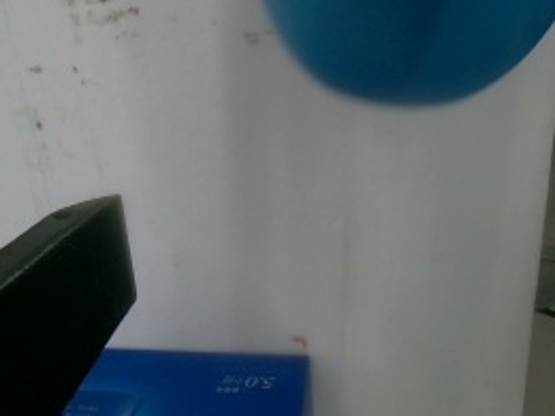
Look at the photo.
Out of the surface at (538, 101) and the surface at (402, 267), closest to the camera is the surface at (538, 101).
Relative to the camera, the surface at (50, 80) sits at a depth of 27.2 centimetres.
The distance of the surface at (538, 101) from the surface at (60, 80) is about 26.6 centimetres.
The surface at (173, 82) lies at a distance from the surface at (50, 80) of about 7.3 centimetres.
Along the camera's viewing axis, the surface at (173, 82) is 26.2 centimetres out.
